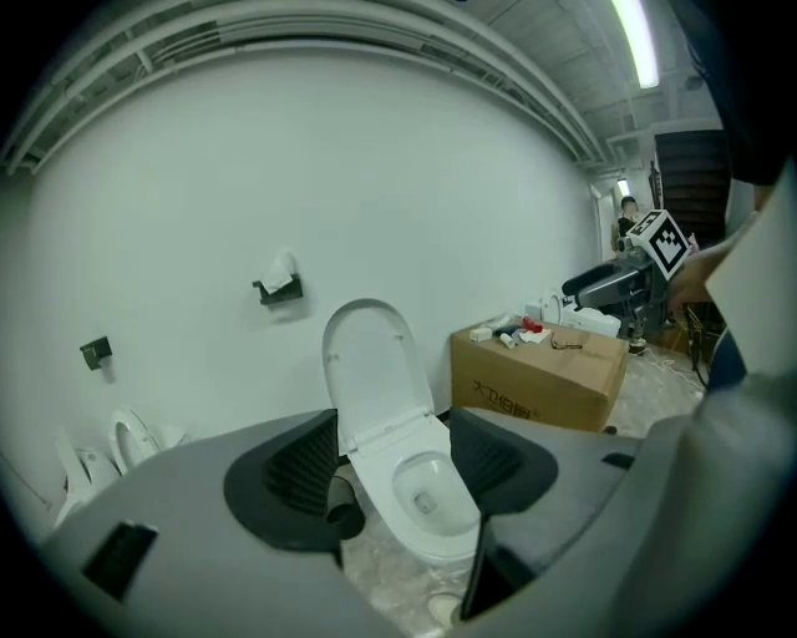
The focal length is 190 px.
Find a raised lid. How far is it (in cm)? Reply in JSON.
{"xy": [370, 368], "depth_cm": 69.5}
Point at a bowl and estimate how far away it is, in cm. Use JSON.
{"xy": [424, 492], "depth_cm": 64.3}
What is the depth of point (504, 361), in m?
0.759
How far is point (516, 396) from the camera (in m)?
0.720
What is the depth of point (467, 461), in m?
0.073
